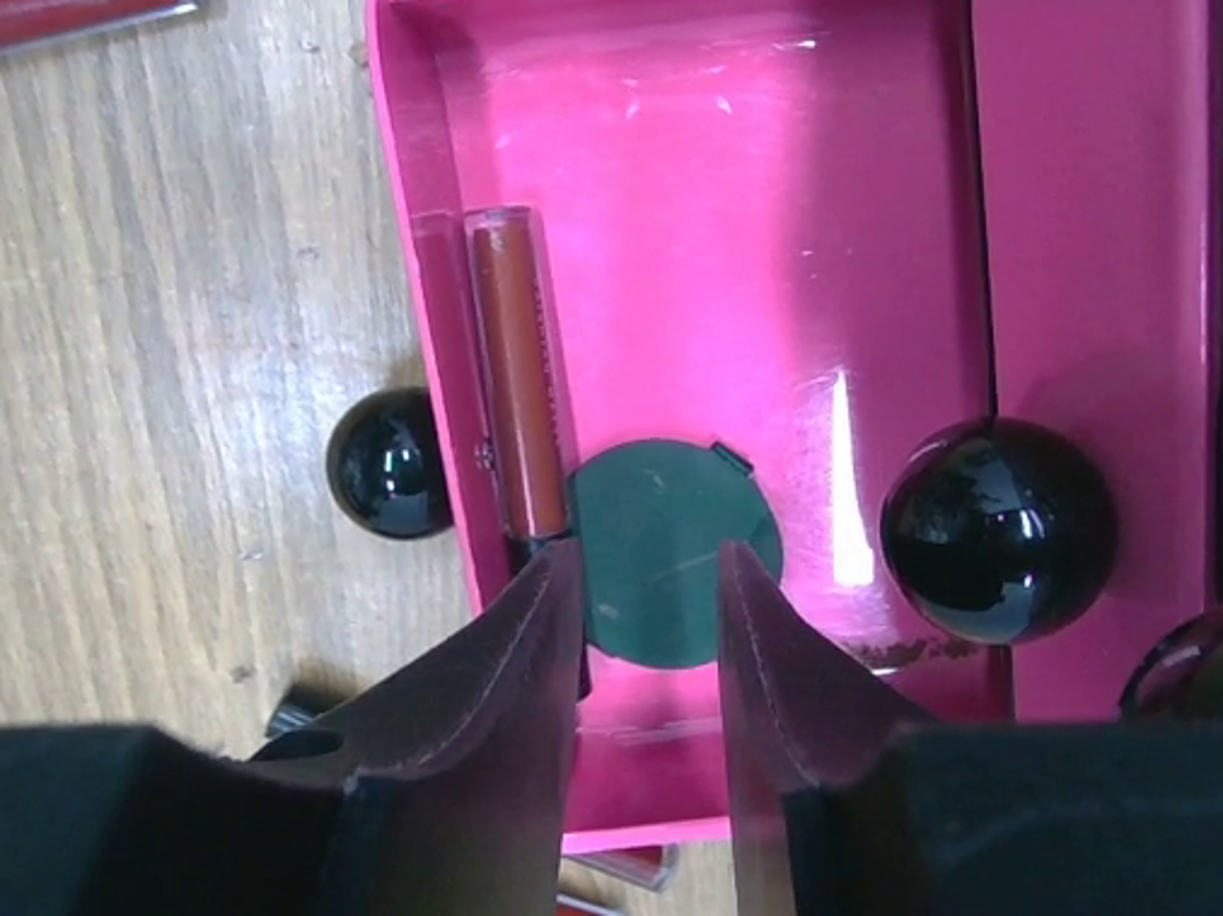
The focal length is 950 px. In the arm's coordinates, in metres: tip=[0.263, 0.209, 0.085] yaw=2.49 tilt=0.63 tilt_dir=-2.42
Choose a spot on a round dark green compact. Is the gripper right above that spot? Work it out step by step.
Round dark green compact: pixel (656, 503)
Spot straight below the gripper: (621, 466)
Gap right in the picture ≈ 0.007 m
Gap up in the picture ≈ -0.008 m
Picture right, in the arm's axes = (cos(yaw), sin(yaw)) = (cos(2.49), sin(2.49)) = (-0.795, 0.606)
Picture up, in the arm's axes = (-sin(yaw), cos(yaw)) = (-0.606, -0.795)
Move = gap right * picture right + gap up * picture up = 0.007 * (-0.795, 0.606) + (-0.008) * (-0.606, -0.795) = (-0.001, 0.011) m
Goal = tip + move = (0.263, 0.209) + (-0.001, 0.011) = (0.262, 0.220) m
Distance to move = sqrt((-0.001)^2 + 0.011^2) = 0.011 m
Lined up (within 0.02 m)? 0.011 < 0.02, so yes
